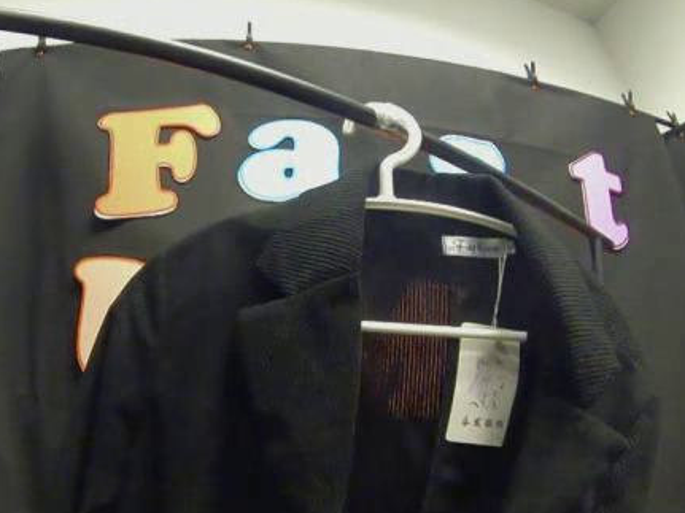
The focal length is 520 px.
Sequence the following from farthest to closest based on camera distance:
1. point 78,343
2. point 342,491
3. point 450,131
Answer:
point 450,131, point 78,343, point 342,491

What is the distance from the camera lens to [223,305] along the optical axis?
1.143ft

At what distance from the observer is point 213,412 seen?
1.050 ft

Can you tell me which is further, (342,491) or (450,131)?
(450,131)

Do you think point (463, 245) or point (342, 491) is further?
point (463, 245)

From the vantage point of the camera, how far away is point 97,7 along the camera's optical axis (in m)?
1.28

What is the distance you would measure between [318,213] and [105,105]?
0.98 metres

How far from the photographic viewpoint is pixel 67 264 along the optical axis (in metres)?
0.98

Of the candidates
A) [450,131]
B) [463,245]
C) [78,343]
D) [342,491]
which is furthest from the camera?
[450,131]

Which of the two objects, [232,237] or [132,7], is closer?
[232,237]

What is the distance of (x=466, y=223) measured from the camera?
0.38 metres

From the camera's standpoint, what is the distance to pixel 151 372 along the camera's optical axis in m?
0.34

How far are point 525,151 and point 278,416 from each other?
1109 millimetres

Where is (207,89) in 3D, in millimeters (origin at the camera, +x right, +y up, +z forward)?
(-286, 452, 1116)

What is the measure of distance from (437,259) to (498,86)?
1.10 m

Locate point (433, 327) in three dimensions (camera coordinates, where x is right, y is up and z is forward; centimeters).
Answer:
(6.4, -5.2, 34.3)

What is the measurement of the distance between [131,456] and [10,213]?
0.94 meters

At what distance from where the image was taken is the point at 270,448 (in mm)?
297

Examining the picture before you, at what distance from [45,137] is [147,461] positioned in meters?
1.05

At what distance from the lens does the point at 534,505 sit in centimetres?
27.4

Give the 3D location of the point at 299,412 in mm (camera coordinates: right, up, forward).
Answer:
(-23, -107, 299)

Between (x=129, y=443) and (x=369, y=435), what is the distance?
0.572 ft

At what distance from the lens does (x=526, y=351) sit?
0.34 metres
